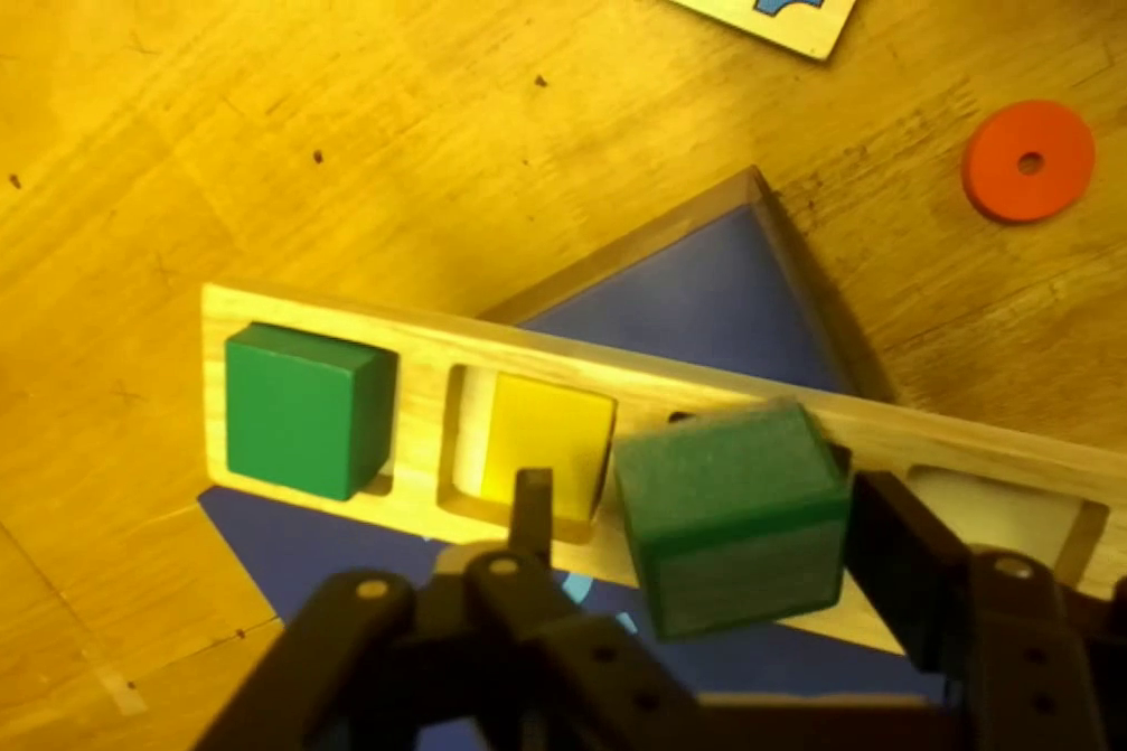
Q: If this image were projected onto a thin screen and watched from in front of the screen, would the wooden pallet appear to the right or left of the yellow block @ (552,441)?
A: right
Q: To carry something from the yellow block @ (552,441) over to the wooden pallet, which direction in the camera image does the arm travel, right or left?
A: right
